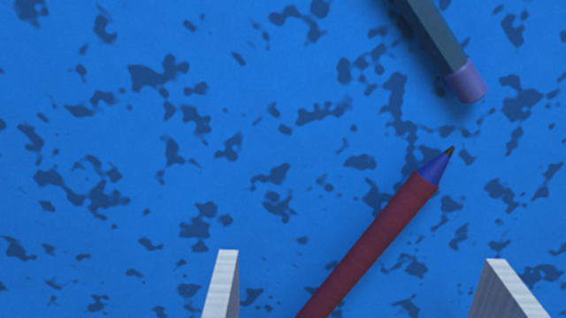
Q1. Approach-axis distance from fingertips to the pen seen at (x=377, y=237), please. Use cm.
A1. 2.1 centimeters in the pointing direction.

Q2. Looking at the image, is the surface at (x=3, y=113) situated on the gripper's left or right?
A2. My answer: left.

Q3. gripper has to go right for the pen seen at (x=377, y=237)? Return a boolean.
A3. true

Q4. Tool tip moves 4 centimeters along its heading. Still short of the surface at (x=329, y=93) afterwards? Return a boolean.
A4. false

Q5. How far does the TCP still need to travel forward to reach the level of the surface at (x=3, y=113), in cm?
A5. It's 2.4 centimeters.

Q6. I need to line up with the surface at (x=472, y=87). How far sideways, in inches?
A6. It comes to 1.4 inches right.

